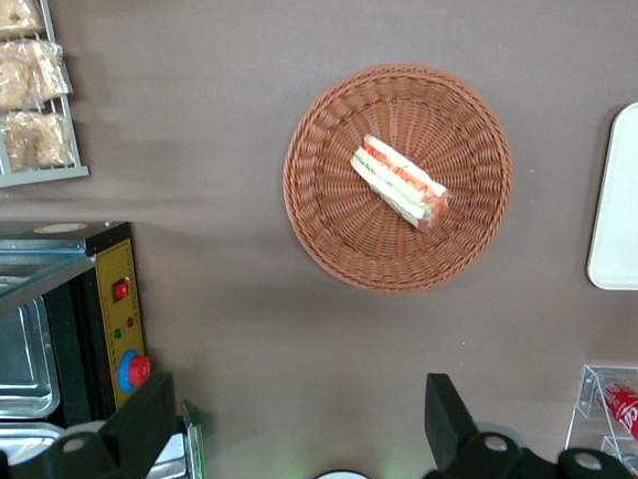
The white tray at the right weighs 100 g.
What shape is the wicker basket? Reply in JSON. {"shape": "round"}
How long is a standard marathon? About 42.2 km
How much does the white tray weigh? The white tray weighs 100 g.
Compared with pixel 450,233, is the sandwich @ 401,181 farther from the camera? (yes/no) no
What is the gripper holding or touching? The gripper isn't holding or touching anything.
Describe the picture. A wrapped sandwich lies in a round woven basket on a grey surface, with a black and yellow appliance, bagged food on a rack, a white tray and a red drink in a clear holder around it, and black gripper jaws at the bottom.
